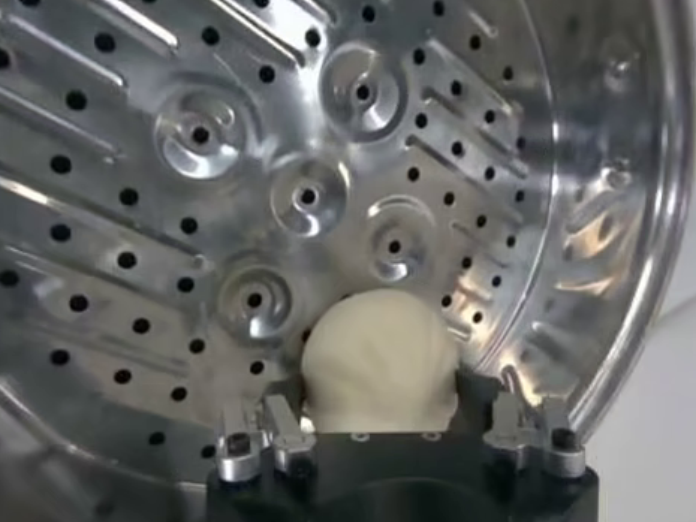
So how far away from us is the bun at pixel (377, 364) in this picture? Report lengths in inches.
The camera is 9.2 inches from the bun at pixel (377, 364).
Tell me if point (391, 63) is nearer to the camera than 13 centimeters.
No.
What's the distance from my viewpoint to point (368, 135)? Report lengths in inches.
Maybe 8.8 inches.
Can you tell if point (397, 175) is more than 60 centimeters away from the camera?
No.
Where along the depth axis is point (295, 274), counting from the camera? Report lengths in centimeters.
Somewhere near 22.4 centimeters.
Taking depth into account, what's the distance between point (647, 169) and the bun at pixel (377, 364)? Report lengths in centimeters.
Straight line: 15.0 centimeters.
